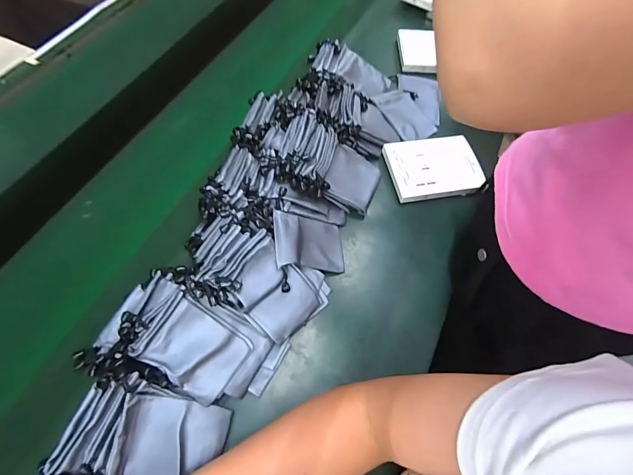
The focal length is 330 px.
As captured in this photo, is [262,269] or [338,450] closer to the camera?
[338,450]

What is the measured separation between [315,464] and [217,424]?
0.11 m

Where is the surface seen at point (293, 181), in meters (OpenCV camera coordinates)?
(-0.033, -0.078, 0.460)

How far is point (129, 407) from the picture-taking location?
0.32 metres

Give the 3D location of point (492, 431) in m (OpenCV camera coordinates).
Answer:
(0.104, 0.115, 0.197)

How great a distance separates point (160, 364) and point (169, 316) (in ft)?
0.16

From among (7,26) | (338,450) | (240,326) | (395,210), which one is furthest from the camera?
(7,26)

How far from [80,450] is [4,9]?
1589mm

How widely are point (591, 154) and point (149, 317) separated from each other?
0.44m

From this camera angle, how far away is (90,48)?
0.65 m

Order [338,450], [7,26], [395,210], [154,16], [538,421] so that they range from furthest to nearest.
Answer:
[7,26] > [154,16] > [395,210] > [338,450] > [538,421]

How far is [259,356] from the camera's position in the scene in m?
0.38

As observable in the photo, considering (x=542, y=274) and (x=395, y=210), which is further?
(x=395, y=210)

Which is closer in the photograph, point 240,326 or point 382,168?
point 240,326

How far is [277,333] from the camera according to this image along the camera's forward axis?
0.38 meters

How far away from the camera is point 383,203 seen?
51.3 cm

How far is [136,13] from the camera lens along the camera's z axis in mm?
715

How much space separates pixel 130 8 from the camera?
0.71m

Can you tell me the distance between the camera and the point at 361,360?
16.24 inches

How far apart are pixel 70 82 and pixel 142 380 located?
631mm

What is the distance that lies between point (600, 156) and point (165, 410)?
0.44 metres

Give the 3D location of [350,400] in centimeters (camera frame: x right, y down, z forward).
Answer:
(3.3, 16.1, 32.4)

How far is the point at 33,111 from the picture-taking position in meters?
0.60
